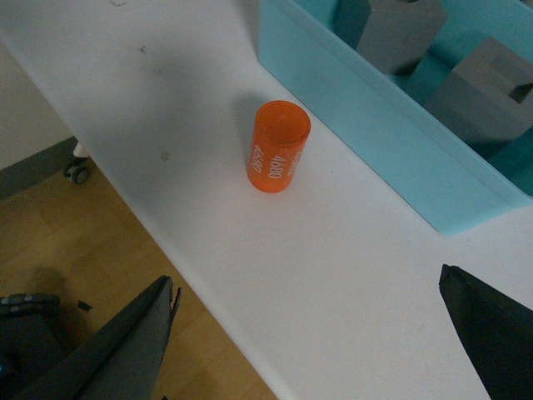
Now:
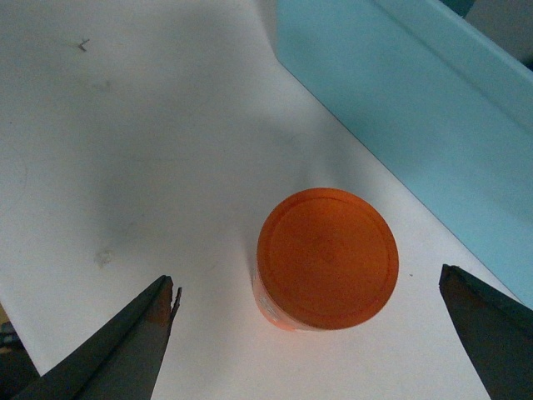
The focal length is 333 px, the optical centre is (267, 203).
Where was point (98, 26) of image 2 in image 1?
[151, 38]
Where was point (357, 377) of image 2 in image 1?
[302, 214]
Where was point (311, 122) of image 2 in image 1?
[278, 95]
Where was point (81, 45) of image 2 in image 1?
[141, 49]
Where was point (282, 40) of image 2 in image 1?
[262, 49]
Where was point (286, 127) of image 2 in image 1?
[264, 97]
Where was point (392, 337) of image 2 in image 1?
[320, 198]
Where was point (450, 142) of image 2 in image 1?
[343, 96]
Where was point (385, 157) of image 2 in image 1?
[318, 113]
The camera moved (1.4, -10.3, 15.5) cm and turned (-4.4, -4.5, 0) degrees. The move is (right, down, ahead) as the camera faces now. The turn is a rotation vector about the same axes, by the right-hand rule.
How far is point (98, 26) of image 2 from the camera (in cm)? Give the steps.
In image 1: (151, 38)
Lens distortion: small
Corrected for the turn = (151, 38) rotated by (4.4, 4.5, 0) degrees = (175, 9)
Shift in x = 175 - 98 = 77 px
Pixels from centre = 175 - 267 = -92 px
Depth = (focal length × move right - pixels from centre × move ahead) / shift = (333 × 1.4 - (-92) × 15.5) / 77 = (466.2 - (-1426)) / 77 = 1892.2 / 77 = 24.6 cm
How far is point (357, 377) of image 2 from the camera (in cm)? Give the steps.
In image 1: (302, 214)
Lens distortion: small
Corrected for the turn = (302, 214) rotated by (4.4, 4.5, 0) degrees = (329, 188)
Shift in y = 188 - 377 = -189 px
Pixels from centre = 188 - 203 = -15 px
Depth = (focal length × move down - pixels from centre × move ahead) / shift = (333 × (-10.3) - (-15) × 15.5) / (-189) = (-3429.9 - (-232.5)) / (-189) = -3197.4 / (-189) = 16.9 cm
